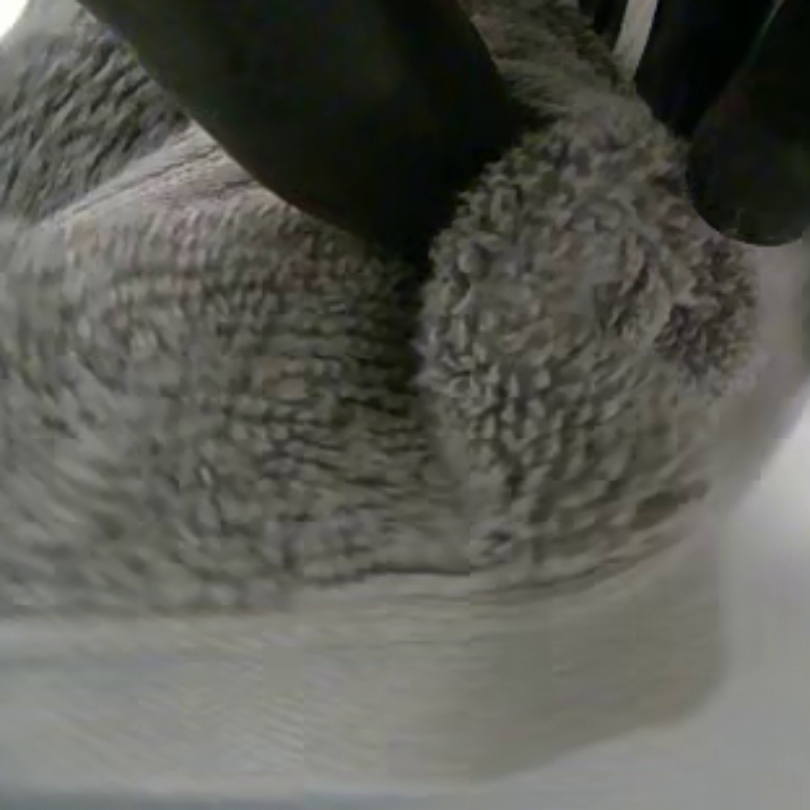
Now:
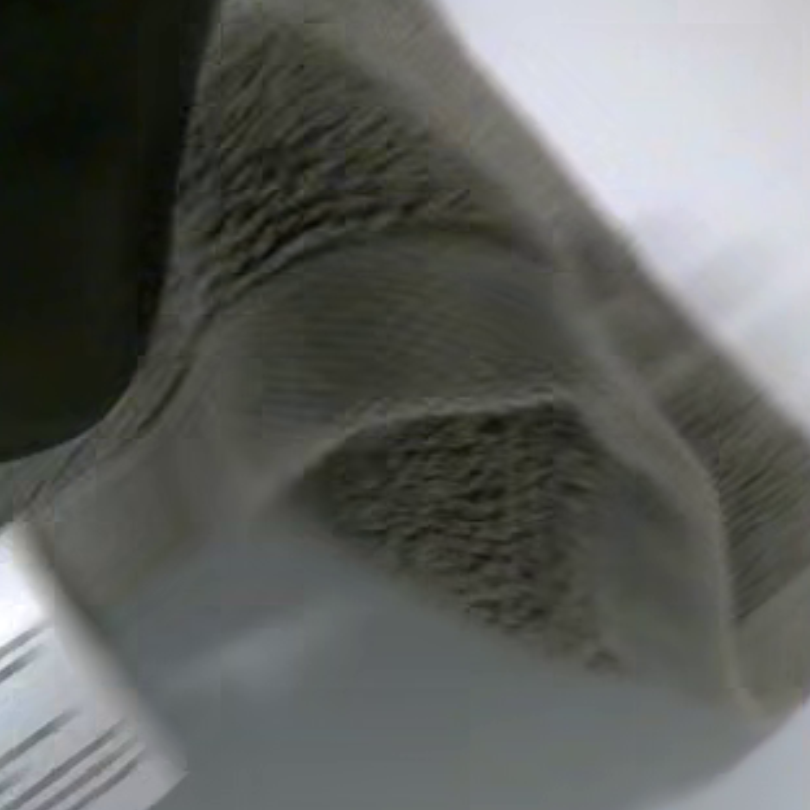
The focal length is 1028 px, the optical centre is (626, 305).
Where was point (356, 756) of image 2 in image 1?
out of view
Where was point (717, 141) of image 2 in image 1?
out of view
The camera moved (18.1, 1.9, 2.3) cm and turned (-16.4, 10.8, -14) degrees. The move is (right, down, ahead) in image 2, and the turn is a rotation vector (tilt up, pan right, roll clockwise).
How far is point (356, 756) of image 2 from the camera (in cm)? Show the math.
Match in image 1: out of view, so can't triangulate
Depth ≈ 26.0 cm
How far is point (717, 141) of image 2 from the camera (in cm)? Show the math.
Match in image 1: out of view, so can't triangulate
Depth ≈ 44.8 cm
